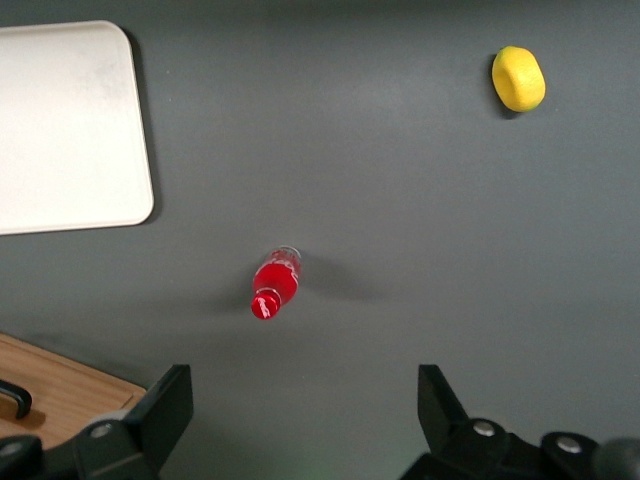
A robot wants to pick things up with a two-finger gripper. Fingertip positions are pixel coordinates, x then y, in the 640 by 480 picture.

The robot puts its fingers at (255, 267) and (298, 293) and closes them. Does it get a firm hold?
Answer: No

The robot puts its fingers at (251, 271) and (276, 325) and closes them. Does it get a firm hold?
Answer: Yes

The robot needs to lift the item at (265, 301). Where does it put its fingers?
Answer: [[249, 282], [295, 300]]

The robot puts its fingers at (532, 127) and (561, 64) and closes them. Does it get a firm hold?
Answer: No

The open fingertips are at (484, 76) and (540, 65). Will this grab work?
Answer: Yes

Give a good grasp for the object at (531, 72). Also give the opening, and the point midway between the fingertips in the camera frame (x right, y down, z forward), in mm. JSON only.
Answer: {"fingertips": [[500, 111], [529, 48]], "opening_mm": 86, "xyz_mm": [251, -212, 504]}

